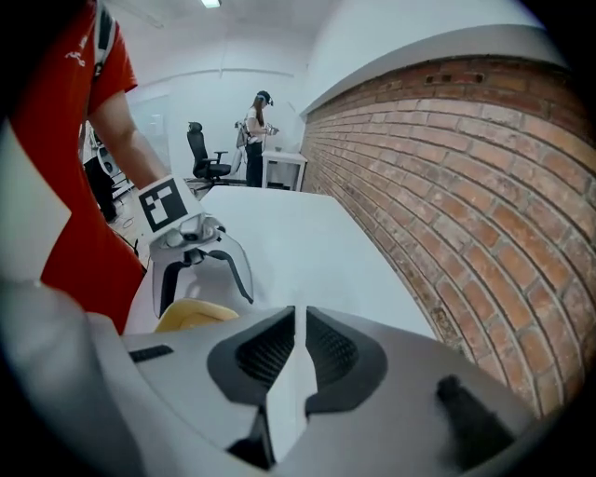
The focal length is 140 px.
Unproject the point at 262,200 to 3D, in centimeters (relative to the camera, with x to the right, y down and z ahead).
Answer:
(-15.3, -15.4, 56.5)

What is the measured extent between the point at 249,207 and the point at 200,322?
413 millimetres

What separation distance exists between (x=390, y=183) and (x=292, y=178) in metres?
2.385

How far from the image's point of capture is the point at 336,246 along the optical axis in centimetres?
41.0

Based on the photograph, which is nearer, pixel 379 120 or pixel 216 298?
pixel 216 298

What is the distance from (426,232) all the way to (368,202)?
1.158ft

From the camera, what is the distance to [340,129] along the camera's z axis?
0.969 metres

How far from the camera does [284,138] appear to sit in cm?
240.4

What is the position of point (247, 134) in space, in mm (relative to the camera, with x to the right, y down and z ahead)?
(-690, -1377, 1576)

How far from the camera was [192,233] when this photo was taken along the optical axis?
149mm

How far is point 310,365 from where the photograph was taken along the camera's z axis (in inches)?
6.55

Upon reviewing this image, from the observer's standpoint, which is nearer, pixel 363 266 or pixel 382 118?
pixel 363 266

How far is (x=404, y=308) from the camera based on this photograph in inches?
10.54

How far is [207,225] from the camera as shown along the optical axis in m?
0.176

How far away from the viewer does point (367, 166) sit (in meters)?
0.671

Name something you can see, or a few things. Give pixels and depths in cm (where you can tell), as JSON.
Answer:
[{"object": "black swivel chair", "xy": [199, 149], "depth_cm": 174.3}, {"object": "person", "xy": [255, 131]}, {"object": "red-brown brick wall", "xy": [447, 168]}]

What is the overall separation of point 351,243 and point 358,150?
2.185 ft
